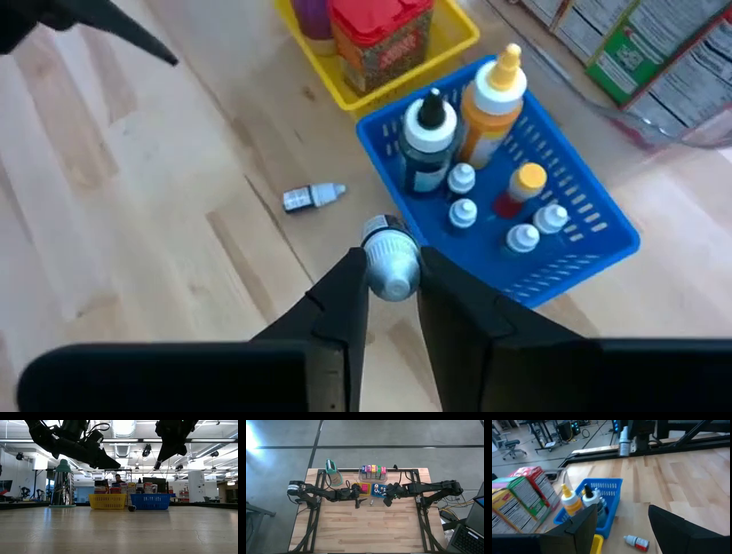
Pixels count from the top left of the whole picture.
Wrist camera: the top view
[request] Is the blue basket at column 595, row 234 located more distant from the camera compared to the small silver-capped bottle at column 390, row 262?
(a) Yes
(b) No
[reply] (a) Yes
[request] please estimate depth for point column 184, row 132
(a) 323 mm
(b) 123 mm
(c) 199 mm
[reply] (a) 323 mm
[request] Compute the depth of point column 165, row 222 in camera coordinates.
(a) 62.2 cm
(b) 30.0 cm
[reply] (b) 30.0 cm
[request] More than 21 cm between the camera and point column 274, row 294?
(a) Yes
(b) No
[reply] (a) Yes
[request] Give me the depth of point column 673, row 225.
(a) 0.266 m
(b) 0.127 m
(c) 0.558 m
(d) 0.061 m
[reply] (a) 0.266 m
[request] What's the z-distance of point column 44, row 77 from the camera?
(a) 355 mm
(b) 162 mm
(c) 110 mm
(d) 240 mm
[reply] (a) 355 mm
